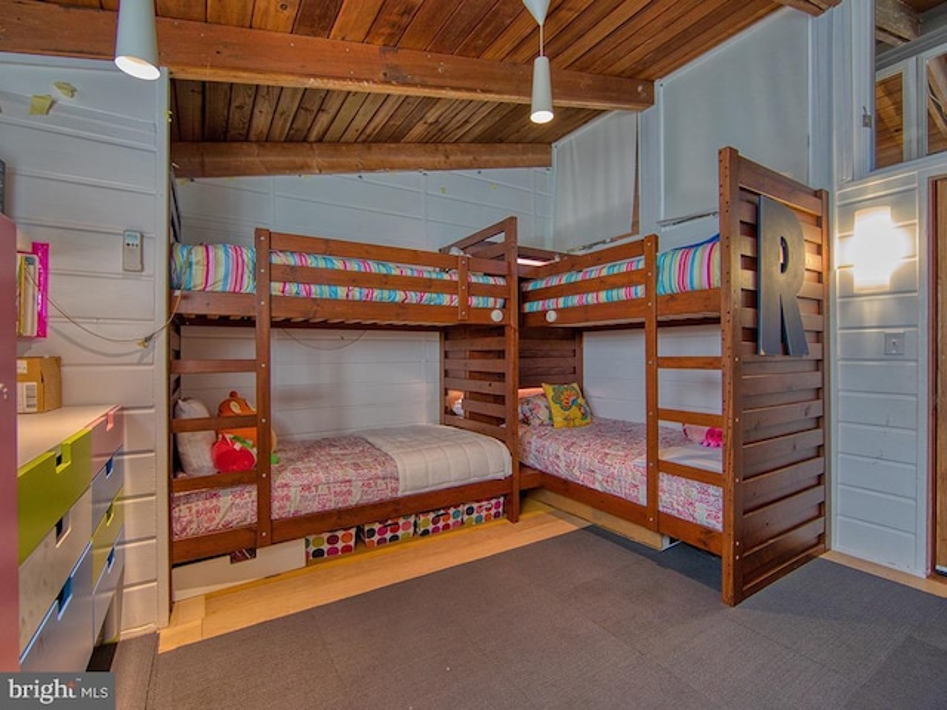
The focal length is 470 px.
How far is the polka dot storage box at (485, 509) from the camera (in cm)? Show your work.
Edge pixels: (461, 516), (505, 507)
Actual size ≈ 30.1 cm
Size in the image = sqrt((505 - 461)^2 + (516 - 507)^2) = 45 px
Depth = focal length * actual size / size in the image = 470 * 30.1 / 45 = 314.4 cm
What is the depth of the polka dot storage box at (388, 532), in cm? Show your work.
Edge pixels: (360, 537), (416, 525)
Actual size ≈ 34.6 cm
Size in the image = sqrt((416 - 360)^2 + (537 - 525)^2) = 57 px
Depth = focal length * actual size / size in the image = 470 * 34.6 / 57 = 285.3 cm
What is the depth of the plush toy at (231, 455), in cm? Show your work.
Edge pixels: (211, 453), (255, 453)
Actual size ≈ 21.8 cm
Size in the image = 255 - 211 = 44 px
Depth = focal length * actual size / size in the image = 470 * 21.8 / 44 = 232.9 cm
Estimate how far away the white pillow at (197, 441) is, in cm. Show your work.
Edge pixels: (193, 398), (196, 476)
Actual size ≈ 38.5 cm
Size in the image = sqrt((196 - 193)^2 + (476 - 398)^2) = 78 px
Depth = focal length * actual size / size in the image = 470 * 38.5 / 78 = 232.0 cm
